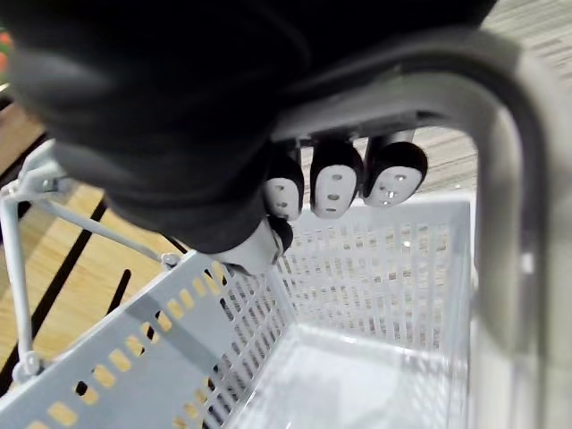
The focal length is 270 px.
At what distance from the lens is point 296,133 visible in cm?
7.0

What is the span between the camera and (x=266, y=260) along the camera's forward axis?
106mm

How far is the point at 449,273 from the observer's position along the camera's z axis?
0.240 m

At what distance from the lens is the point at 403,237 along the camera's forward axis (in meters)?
0.243

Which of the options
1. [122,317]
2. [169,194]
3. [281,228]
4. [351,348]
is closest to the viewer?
[169,194]

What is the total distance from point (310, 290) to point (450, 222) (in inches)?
7.07

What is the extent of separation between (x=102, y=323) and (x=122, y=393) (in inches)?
2.31

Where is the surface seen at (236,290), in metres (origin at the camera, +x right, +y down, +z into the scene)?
(-0.048, 0.074, 0.302)

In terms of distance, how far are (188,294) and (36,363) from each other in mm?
113

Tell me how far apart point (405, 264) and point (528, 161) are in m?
0.232

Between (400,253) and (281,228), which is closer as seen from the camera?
(281,228)

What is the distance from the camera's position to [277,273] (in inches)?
13.63

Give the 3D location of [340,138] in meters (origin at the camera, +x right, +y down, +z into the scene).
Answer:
(0.018, -0.025, 0.079)

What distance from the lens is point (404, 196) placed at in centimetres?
9.9

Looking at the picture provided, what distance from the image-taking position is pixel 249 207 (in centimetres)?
7.5

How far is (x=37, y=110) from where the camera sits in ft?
0.160

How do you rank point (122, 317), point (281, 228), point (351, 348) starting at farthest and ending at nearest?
point (351, 348) → point (122, 317) → point (281, 228)

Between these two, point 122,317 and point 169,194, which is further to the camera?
point 122,317

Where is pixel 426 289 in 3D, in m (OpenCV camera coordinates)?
(0.146, 0.064, 0.265)

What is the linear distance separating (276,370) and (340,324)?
103 millimetres

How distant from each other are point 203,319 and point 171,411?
8.1cm

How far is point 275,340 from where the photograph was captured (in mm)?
367

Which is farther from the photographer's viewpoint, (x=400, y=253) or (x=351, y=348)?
(x=351, y=348)
